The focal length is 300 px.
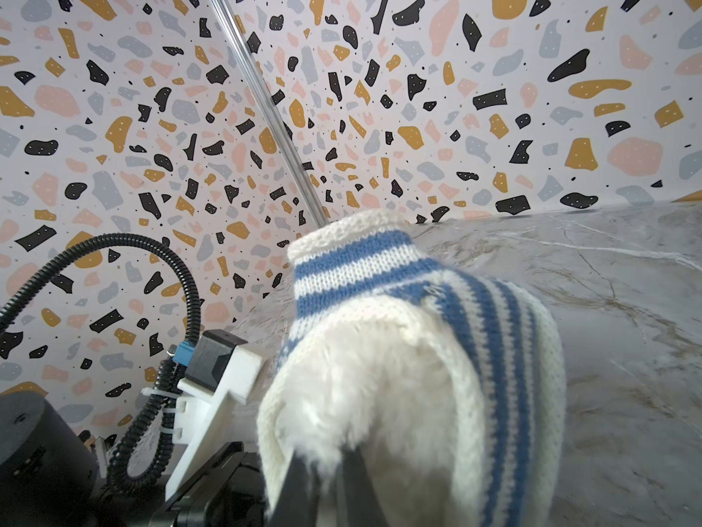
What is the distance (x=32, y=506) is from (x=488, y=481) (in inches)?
8.09

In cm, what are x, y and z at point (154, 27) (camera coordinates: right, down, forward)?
(-44.2, -49.5, 62.2)

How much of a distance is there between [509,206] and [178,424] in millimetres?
643

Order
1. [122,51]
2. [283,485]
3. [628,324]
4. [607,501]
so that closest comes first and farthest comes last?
1. [283,485]
2. [607,501]
3. [628,324]
4. [122,51]

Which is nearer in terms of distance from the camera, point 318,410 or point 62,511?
point 318,410

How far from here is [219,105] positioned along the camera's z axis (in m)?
0.726

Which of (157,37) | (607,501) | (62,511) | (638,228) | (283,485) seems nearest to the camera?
(283,485)

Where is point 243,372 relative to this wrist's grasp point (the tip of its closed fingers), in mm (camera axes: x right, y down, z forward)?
(-60, 16, 90)

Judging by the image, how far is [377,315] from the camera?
0.092 m

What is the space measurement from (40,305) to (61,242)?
114 mm

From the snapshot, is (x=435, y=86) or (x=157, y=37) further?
(x=157, y=37)

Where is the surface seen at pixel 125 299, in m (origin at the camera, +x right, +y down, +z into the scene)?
(-0.478, 0.071, 0.588)

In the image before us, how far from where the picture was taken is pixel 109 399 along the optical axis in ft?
1.865

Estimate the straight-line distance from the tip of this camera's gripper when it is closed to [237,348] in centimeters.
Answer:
11.2

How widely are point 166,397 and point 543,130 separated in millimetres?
627

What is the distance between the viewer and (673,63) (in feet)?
1.350

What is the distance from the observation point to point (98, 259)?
557mm

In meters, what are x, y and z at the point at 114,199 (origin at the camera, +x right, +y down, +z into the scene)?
(-0.495, -0.125, 0.576)

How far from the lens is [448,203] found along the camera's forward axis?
690mm

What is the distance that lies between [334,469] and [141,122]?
2.568 feet

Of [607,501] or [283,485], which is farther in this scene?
[607,501]

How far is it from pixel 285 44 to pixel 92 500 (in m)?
0.813

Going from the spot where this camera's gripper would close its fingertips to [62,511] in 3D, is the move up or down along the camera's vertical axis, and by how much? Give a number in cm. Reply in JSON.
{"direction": "down", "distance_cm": 7.3}

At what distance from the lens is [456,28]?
1.666 ft

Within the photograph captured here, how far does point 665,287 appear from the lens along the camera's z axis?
0.357 m

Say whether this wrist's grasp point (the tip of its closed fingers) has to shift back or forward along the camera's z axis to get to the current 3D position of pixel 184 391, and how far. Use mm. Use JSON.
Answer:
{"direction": "forward", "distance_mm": 89}

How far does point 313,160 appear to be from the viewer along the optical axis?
0.845 meters
